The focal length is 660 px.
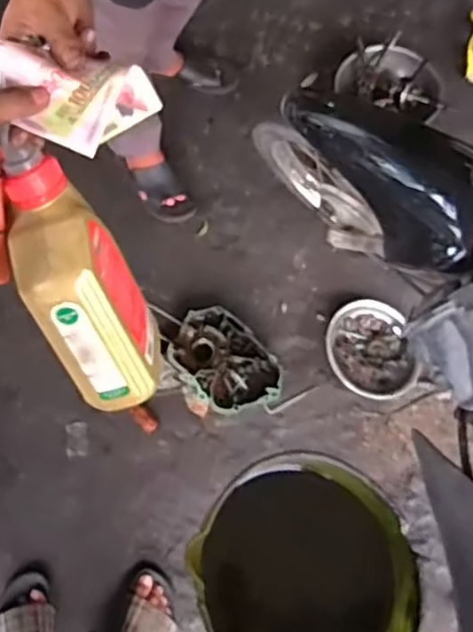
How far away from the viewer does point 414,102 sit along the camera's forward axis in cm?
172.7

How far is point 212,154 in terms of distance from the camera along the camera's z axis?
167.3 centimetres

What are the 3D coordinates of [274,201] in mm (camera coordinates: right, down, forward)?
(94, -298, 1700)

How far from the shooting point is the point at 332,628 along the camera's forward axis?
0.988m

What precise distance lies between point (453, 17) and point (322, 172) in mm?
874

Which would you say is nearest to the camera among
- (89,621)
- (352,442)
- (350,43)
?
(89,621)

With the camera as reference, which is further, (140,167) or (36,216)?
(140,167)

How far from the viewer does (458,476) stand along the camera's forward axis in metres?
1.097

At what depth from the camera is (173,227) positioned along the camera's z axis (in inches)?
63.66

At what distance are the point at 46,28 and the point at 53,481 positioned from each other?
1162 millimetres

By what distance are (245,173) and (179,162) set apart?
17.1 centimetres

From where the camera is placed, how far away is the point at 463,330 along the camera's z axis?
99.3 cm

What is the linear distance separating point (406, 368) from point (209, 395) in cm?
44.4

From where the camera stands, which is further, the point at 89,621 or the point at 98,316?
the point at 89,621

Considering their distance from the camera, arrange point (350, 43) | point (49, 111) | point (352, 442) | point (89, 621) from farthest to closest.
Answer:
point (350, 43) → point (352, 442) → point (89, 621) → point (49, 111)

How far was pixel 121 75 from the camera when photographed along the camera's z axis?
474 millimetres

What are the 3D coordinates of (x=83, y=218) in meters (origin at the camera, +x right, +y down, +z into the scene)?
(-0.115, -0.073, 0.486)

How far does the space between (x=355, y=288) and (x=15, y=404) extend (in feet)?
2.797

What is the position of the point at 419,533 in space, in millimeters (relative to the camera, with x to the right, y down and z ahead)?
(359, 429, 1540)

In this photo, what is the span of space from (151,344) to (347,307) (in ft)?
3.620

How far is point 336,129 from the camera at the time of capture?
120.2 centimetres

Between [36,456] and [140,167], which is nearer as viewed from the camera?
[36,456]

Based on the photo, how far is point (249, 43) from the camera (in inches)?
70.78
